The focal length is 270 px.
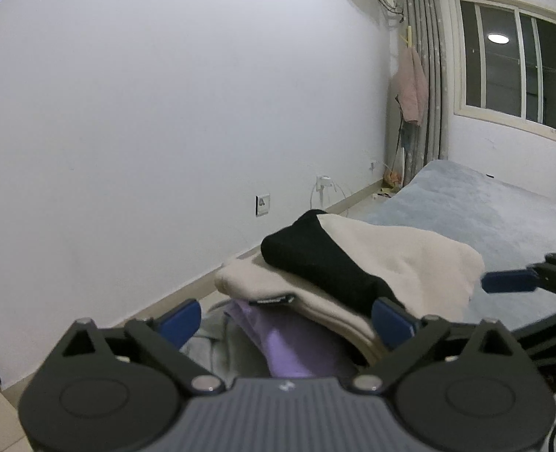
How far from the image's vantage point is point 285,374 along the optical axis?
18.3cm

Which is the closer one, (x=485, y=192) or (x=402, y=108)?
(x=485, y=192)

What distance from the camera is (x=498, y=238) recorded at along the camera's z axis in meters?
0.576

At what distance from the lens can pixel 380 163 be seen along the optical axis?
2457mm

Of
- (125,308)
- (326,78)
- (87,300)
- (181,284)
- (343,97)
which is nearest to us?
(87,300)

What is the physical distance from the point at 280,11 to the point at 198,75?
61.0cm

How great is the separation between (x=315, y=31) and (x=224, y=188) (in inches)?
42.61

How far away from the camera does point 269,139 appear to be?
127.2 centimetres

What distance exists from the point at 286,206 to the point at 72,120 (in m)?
1.139

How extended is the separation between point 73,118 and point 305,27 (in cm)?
125.4

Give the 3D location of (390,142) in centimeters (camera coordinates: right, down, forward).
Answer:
(110.2, -83.1, 245.9)

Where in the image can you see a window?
(515,61)

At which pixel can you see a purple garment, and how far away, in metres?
(291,348), 0.196 metres

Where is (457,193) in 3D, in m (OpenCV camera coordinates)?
(0.724, -0.139, 0.933)

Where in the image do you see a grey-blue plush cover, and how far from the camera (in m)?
(483, 211), 0.762 m

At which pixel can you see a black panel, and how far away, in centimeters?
(330, 261), 22.7 centimeters

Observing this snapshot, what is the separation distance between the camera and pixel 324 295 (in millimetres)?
202

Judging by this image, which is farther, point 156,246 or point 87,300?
point 156,246

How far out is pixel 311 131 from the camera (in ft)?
4.943

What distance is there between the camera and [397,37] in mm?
2080

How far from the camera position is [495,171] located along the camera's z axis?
6.457 ft
